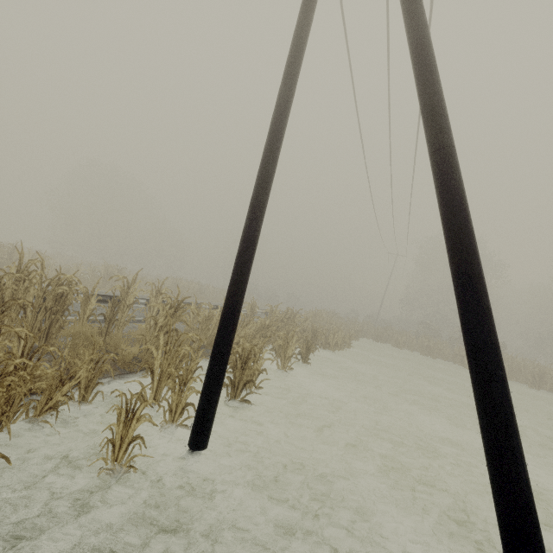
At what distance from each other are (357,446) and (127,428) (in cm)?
504

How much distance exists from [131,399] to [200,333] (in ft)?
17.8

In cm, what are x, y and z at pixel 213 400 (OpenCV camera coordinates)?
(-90, 178, 396)

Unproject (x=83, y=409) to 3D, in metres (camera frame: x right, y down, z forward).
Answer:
(-3.18, 2.20, 4.55)

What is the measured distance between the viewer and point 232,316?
13.2 feet

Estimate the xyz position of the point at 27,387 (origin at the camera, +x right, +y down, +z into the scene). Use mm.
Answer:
(-3108, 1384, 3447)

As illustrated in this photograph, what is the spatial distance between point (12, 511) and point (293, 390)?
7.31m

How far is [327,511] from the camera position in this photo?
3.95 meters

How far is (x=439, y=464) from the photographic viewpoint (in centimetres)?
629

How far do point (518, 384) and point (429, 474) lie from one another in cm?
2048

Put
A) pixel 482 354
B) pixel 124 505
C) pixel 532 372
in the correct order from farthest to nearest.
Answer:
pixel 532 372 → pixel 124 505 → pixel 482 354

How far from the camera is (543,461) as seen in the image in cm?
789

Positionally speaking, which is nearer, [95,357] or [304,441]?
[95,357]

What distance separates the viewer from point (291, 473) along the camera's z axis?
4.62m

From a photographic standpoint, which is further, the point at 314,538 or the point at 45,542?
the point at 314,538

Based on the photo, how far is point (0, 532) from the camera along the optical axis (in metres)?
2.62

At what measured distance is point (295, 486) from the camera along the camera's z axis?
4324 millimetres

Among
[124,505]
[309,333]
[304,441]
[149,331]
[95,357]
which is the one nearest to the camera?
[124,505]
